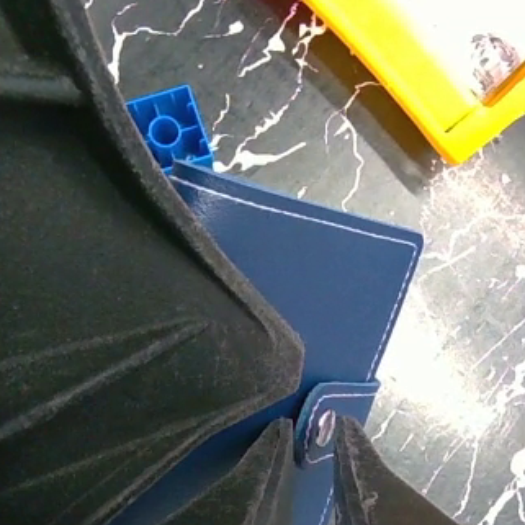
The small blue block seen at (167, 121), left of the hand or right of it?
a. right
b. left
b
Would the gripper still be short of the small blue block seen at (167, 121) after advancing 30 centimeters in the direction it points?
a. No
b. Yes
a
